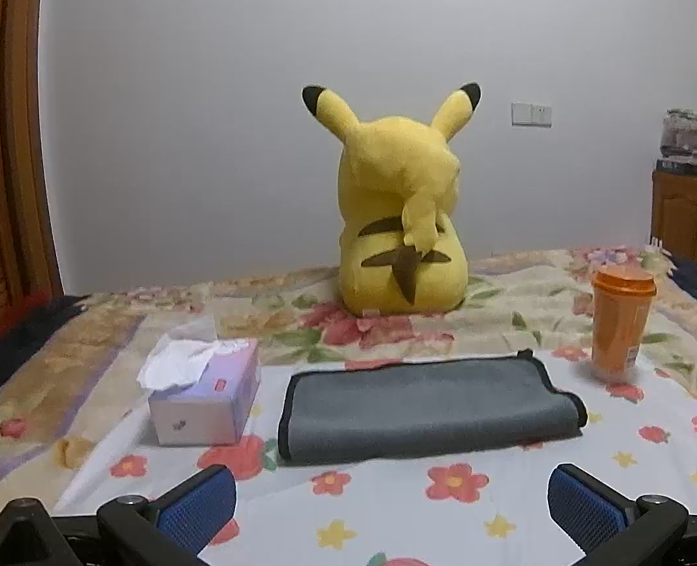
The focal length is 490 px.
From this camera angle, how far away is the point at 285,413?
493 millimetres

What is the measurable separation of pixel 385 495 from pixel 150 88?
5.982ft

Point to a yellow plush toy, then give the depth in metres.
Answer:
(401,218), 0.843 metres

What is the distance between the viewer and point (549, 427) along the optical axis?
430 mm

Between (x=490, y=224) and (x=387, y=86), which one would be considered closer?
(x=387, y=86)

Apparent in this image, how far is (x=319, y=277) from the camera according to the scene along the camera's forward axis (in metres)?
1.09

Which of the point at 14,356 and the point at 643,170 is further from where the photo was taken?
the point at 643,170

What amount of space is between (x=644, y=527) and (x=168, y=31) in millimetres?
2044

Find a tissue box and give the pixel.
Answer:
(204, 392)

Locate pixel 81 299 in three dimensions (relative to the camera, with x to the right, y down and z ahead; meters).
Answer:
(-0.614, 0.018, 1.000)

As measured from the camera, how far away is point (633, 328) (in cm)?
50.9

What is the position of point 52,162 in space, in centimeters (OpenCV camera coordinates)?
(-125.5, -55.4, 174.7)

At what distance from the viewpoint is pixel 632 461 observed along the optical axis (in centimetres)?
37.7

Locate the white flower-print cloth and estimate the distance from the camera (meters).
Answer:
(404,519), 0.346 meters

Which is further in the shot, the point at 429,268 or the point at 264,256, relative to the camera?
the point at 264,256

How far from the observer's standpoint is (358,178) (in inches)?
32.48

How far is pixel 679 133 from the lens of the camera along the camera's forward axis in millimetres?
1628

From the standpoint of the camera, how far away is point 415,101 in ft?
5.79

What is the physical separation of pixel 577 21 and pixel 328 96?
55.55 inches

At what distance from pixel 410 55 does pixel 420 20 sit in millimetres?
155

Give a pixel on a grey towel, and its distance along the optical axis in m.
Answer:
[429,407], 0.490 m

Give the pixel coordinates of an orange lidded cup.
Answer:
(618, 322)
